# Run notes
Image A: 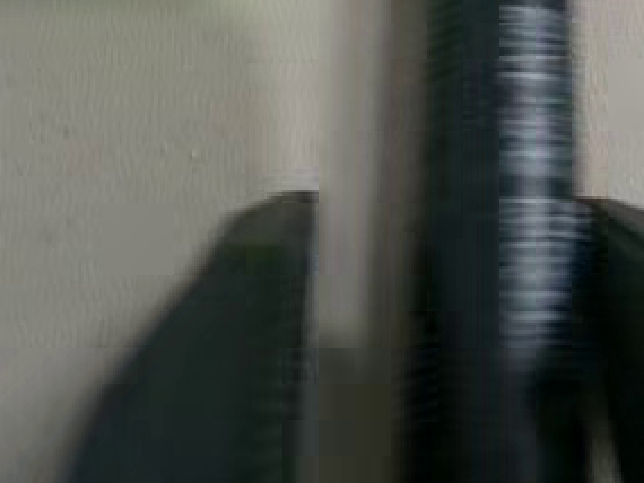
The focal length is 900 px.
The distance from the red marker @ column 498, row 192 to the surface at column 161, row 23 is 5.0 centimetres.
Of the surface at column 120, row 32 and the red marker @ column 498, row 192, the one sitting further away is the surface at column 120, row 32.
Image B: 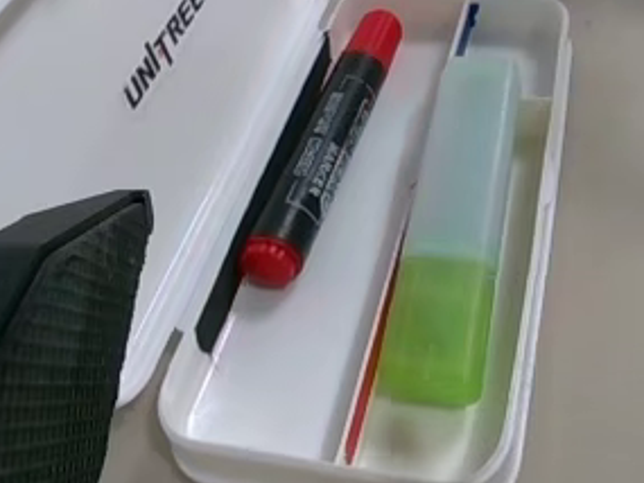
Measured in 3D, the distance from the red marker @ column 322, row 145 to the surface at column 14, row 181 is 9.7 centimetres.
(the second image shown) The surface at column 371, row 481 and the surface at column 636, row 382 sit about 6.6 centimetres from each other.
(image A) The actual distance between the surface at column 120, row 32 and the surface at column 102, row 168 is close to 1.9 centimetres.
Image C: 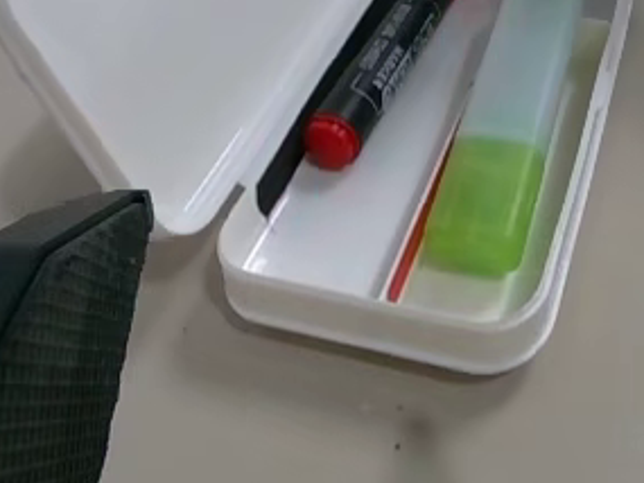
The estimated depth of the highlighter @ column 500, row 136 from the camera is 24.7 centimetres.
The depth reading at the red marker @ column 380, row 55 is 27.8 centimetres.
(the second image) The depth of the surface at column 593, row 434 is 20.2 centimetres.
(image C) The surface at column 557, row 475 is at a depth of 18.7 centimetres.
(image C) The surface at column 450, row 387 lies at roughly 20.7 centimetres from the camera.
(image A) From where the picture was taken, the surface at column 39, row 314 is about 10.6 centimetres away.
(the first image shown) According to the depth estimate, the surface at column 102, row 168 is 11.1 centimetres from the camera.
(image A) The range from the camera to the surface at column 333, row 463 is 9.5 centimetres.
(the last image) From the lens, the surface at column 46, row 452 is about 7.6 centimetres away.
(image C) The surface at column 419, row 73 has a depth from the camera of 29.1 centimetres.
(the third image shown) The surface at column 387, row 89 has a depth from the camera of 27.1 centimetres.
